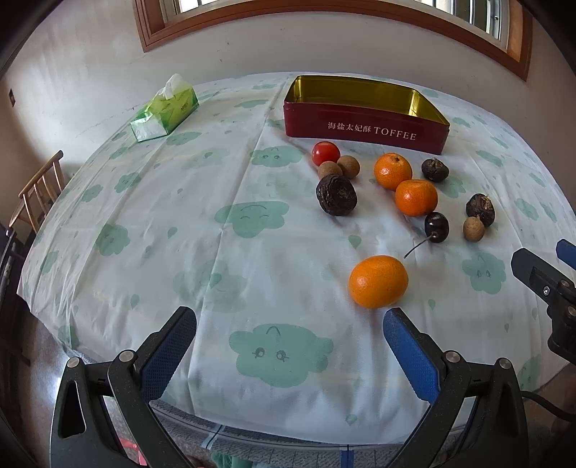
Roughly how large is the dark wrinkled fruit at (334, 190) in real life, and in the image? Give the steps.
Actual size: about 3.7 cm
Edges: (328, 175), (344, 215)
Size in pixels = sqrt((344 - 328)^2 + (215 - 175)^2) = 43 px
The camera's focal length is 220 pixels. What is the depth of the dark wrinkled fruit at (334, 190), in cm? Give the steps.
Depth = focal length * actual size / size in pixels = 220 * 3.7 / 43 = 18.9 cm
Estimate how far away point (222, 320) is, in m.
0.150
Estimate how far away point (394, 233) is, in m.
0.182
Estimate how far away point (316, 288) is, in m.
0.160
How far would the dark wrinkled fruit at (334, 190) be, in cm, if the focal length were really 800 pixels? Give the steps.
Depth = focal length * actual size / size in pixels = 800 * 3.7 / 43 = 68.8 cm
